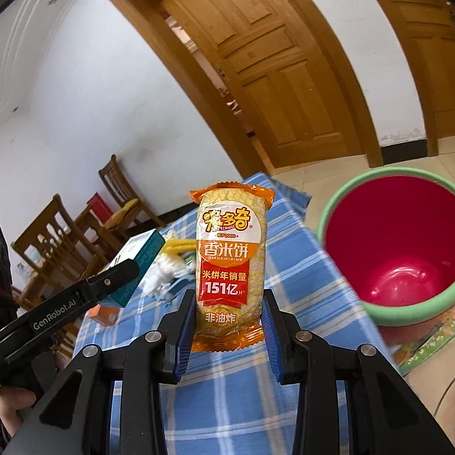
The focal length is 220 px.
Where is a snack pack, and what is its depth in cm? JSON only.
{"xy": [232, 210], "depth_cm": 11.5}
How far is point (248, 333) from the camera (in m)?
0.106
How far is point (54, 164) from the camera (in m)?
2.028
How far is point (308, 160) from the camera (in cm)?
153.8
